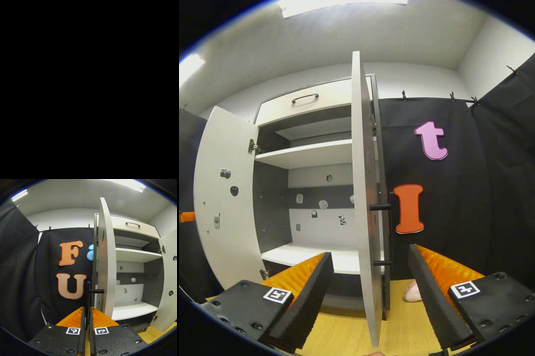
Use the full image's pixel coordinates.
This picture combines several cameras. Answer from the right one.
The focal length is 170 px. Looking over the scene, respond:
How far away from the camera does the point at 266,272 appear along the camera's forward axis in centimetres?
50.5

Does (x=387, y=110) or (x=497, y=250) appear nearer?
(x=497, y=250)

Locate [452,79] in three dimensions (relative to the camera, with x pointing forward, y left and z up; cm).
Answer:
(147.3, -121.2, 150.2)

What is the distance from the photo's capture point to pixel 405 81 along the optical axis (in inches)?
61.39

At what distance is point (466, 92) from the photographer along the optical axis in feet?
4.480

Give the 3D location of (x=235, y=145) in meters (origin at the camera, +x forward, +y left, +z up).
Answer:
(0.489, 0.476, 0.146)

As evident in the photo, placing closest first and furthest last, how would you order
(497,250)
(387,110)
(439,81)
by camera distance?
1. (497,250)
2. (387,110)
3. (439,81)

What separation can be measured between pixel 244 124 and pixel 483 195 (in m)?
1.271

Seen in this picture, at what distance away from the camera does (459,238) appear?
2.405 ft

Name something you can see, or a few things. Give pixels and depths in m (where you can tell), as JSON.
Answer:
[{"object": "shelves", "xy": [306, 153], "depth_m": 0.559}, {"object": "floor", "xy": [342, 331]}]

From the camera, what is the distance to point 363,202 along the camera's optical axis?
7.31 inches

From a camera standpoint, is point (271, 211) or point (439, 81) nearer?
point (271, 211)

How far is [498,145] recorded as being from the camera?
671 mm

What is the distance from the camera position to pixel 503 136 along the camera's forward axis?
2.057 feet

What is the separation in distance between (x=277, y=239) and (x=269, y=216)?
14.5cm

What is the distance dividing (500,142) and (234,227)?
138.3 centimetres

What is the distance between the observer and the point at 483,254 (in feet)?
2.129

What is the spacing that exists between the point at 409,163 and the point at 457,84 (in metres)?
1.664
